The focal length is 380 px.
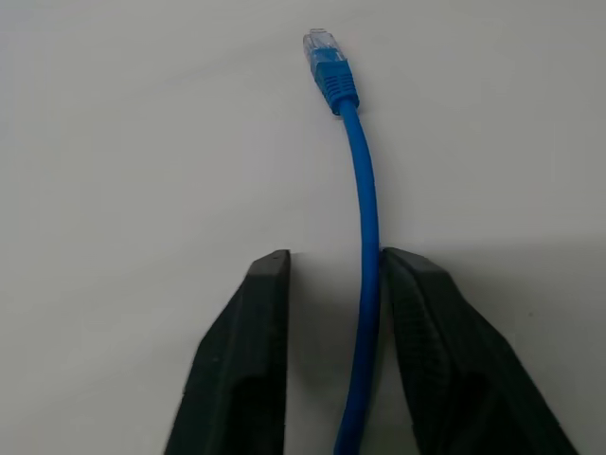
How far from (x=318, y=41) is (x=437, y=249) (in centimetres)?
8.4

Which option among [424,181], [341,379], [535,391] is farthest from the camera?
[424,181]

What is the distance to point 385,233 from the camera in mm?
103

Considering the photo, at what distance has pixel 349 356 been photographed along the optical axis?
0.090m

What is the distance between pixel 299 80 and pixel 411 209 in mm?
64

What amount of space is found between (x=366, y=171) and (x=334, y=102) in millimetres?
28

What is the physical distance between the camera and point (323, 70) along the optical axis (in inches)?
4.63

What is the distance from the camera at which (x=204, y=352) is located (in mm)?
66

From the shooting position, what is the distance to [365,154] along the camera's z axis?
0.104m

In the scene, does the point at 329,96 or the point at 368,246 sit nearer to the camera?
the point at 368,246

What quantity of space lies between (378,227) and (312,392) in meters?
0.043

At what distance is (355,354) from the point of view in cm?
8.7

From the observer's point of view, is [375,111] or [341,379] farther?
[375,111]

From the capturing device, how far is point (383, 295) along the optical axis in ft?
0.310

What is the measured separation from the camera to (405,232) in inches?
4.02

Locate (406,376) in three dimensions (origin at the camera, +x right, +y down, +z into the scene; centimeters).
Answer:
(2.3, 3.1, 7.8)

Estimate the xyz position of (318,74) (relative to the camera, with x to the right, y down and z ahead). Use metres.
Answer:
(0.007, -0.049, 0.120)

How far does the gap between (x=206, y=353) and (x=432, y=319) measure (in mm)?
40

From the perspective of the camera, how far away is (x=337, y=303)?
9.5 centimetres

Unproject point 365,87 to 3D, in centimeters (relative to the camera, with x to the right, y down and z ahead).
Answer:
(2.3, -4.9, 12.9)

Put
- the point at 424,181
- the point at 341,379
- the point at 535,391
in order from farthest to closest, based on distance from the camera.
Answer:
1. the point at 424,181
2. the point at 341,379
3. the point at 535,391

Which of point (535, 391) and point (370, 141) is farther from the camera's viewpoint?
point (370, 141)
